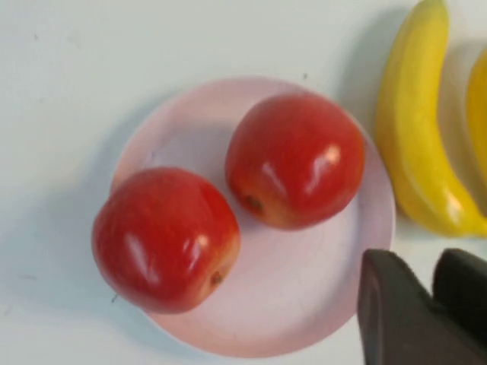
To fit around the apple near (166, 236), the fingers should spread 77 millimetres.
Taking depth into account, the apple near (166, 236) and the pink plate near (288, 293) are 110 millimetres apart.
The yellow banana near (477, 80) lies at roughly 329 millimetres from the camera.
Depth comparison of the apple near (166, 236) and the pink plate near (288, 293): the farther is the pink plate.
